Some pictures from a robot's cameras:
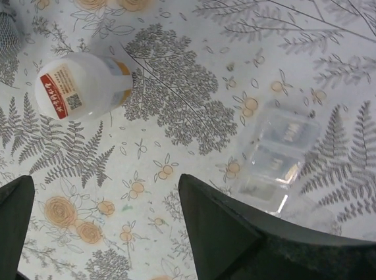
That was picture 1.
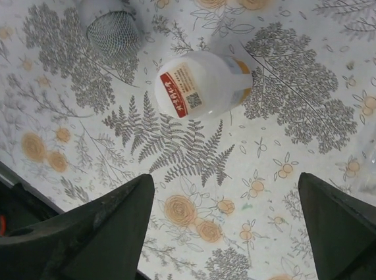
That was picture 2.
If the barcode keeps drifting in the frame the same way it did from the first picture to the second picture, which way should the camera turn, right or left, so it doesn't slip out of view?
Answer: right
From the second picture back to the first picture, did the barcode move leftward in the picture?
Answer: yes
